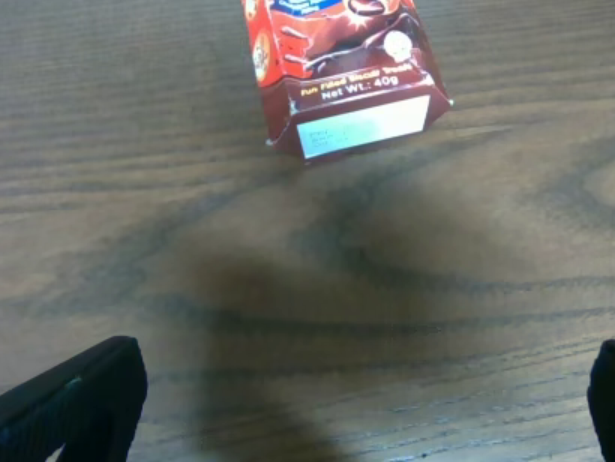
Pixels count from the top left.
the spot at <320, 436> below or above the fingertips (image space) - below
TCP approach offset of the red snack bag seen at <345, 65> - 12.4 centimetres
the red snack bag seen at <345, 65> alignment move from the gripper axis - 0.6 centimetres left, 3.2 centimetres up
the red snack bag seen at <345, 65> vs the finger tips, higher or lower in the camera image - higher
